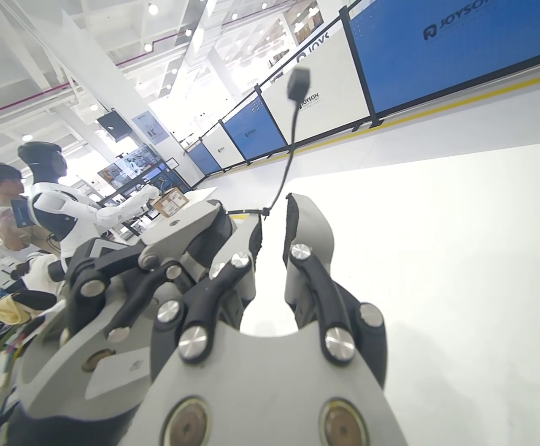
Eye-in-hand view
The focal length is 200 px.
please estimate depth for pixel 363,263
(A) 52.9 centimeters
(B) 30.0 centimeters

(B) 30.0 centimeters

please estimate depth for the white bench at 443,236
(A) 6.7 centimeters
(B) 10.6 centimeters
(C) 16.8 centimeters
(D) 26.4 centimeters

(D) 26.4 centimeters

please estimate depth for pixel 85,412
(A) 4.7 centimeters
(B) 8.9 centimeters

(B) 8.9 centimeters

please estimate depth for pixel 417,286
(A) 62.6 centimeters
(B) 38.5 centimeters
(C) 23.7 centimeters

(C) 23.7 centimeters

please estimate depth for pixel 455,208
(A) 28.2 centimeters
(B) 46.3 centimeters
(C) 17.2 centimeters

(A) 28.2 centimeters

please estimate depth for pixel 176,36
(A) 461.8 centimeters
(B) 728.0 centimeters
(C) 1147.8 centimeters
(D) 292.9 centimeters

(A) 461.8 centimeters

